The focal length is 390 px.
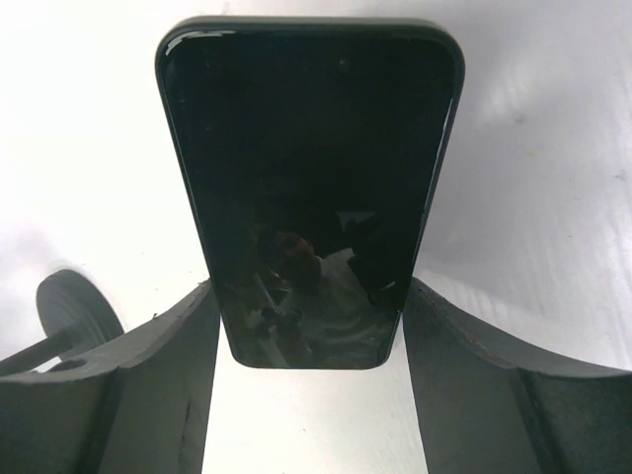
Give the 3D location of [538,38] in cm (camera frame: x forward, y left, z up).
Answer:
(11.4, -6.6, 6.1)

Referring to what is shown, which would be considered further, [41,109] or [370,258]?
[41,109]

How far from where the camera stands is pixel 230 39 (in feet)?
0.274

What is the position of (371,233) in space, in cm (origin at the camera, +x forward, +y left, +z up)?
(11.9, -1.7, 0.3)

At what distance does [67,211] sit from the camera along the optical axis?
11.65 inches

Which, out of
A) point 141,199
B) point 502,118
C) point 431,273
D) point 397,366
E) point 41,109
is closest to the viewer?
point 502,118

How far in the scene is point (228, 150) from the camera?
10.2 cm

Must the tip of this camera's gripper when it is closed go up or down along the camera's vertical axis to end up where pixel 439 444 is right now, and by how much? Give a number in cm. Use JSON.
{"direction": "down", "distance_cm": 3.5}

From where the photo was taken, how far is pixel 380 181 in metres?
0.107

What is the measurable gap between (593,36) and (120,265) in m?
0.291

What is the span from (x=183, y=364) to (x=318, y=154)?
0.210ft

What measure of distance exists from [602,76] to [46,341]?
0.400m

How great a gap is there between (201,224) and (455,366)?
81 millimetres

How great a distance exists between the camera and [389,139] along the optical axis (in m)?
0.099

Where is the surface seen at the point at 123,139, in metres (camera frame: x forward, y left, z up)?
(0.232, 0.117, 0.062)

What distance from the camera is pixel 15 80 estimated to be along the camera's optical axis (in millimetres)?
273

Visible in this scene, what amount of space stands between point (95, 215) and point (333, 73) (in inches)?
9.85

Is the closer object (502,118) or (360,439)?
(502,118)

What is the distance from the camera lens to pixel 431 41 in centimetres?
8.4

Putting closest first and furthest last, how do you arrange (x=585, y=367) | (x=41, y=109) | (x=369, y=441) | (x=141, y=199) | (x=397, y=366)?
(x=585, y=367)
(x=397, y=366)
(x=369, y=441)
(x=141, y=199)
(x=41, y=109)

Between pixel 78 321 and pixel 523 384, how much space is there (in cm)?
34.8

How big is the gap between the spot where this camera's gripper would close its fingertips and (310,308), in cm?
1.0

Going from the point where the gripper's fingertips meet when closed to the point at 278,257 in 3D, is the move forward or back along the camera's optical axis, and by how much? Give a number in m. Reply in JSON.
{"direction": "back", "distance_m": 0.023}

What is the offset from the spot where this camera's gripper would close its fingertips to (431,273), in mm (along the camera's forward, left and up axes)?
(7, -48, 5)

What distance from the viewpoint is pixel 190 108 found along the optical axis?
0.094 m

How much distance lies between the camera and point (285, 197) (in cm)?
11.1

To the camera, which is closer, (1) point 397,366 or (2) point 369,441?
(1) point 397,366
